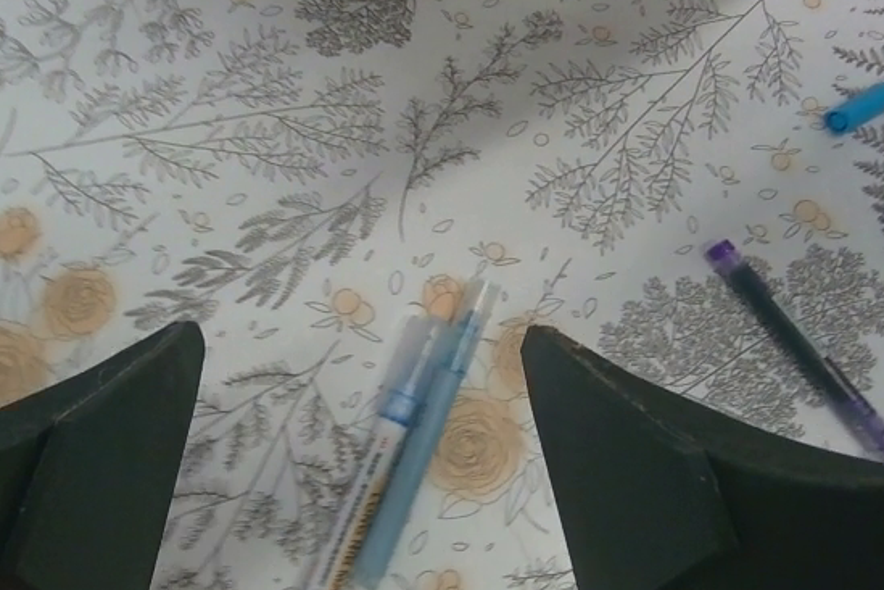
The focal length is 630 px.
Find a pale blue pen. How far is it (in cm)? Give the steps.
Position in the image: (456, 352)
Edge pixels: (362, 583), (485, 280)
Size in the image = sqrt((485 - 362)**2 + (583 - 280)**2) = 327 px
Physical size ~ 11.9 cm
Depth = focal length * physical size / size in the image = 630 * 11.9 / 327 = 22.9 cm
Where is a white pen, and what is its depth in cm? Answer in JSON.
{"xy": [414, 357], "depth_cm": 23.8}
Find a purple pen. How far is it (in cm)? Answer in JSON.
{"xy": [860, 418], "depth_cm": 24.3}
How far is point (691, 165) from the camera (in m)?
0.273
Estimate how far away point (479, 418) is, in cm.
24.1
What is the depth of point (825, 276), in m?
0.263
